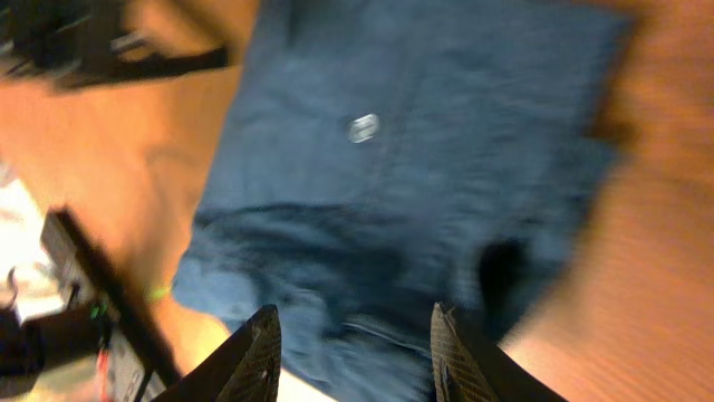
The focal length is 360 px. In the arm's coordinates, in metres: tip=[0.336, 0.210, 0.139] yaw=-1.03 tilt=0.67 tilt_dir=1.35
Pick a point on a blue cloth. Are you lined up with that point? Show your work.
Blue cloth: pixel (353, 232)
Going straight down, the gripper lands at: (464, 265)
Error right in the image ≈ -0.070 m
Error up in the image ≈ 0.015 m
Image right, in the arm's axes = (cos(yaw), sin(yaw)) = (cos(-1.03), sin(-1.03)) = (0.515, -0.857)
Image up, in the arm's axes = (-sin(yaw), cos(yaw)) = (0.857, 0.515)
Move = error right × image right + error up × image up = -0.070 × (0.515, -0.857) + 0.015 × (0.857, 0.515) = (-0.023, 0.068) m
Target = tip + move = (0.336, 0.210) + (-0.023, 0.068) = (0.313, 0.278) m
Length of the move = √((-0.023)² + 0.068²) = 0.072 m
Lined up (within 0.02 m)? 0.072 ≥ 0.02, so no
